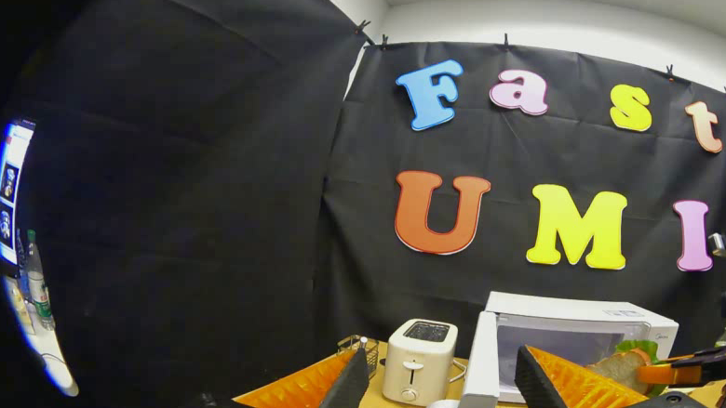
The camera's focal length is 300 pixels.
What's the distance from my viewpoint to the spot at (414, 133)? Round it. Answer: 102 centimeters
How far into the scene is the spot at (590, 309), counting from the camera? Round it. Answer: 44 centimeters
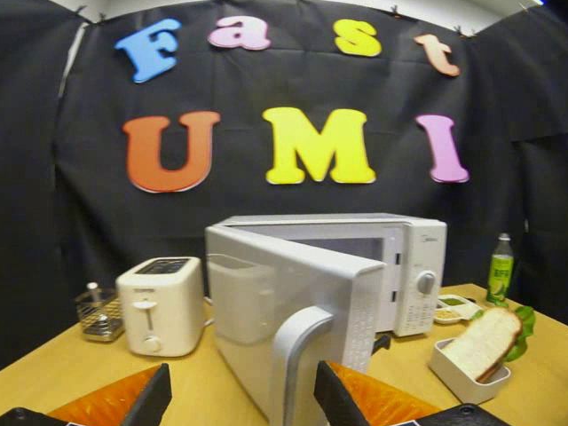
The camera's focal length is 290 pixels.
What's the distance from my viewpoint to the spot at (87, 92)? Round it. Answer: 72 centimeters
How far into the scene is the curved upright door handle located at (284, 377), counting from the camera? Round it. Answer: 14 centimeters
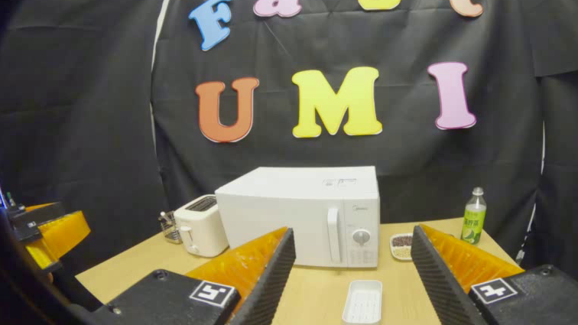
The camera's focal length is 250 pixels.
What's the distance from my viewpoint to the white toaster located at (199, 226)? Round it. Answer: 67 centimeters
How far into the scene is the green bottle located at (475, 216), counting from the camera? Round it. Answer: 51 centimeters
